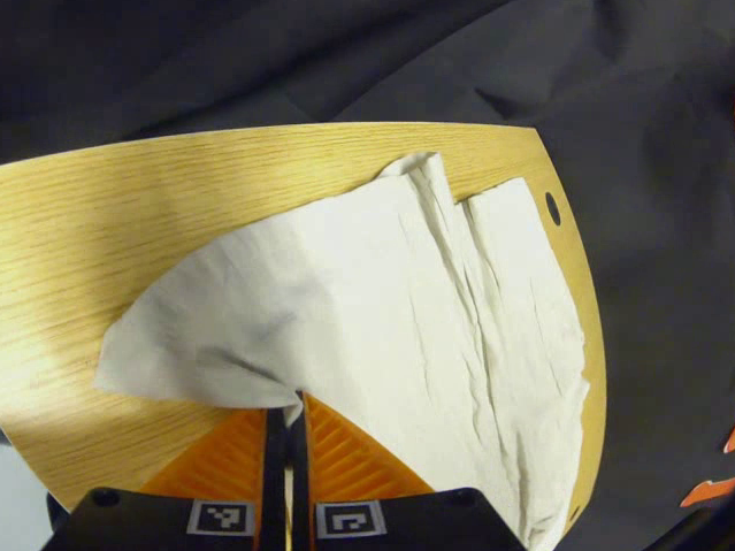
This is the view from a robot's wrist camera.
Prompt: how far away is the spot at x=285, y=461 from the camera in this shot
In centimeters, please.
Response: 9.2 cm

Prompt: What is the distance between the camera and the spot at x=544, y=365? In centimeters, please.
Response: 38.3 cm

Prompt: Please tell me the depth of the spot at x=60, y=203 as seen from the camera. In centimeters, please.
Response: 9.4 cm

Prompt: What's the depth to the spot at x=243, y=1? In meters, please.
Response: 0.361 m

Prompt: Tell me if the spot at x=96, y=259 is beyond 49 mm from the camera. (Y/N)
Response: Y

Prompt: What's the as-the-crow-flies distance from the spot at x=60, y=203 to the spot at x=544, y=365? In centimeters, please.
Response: 45.3 cm

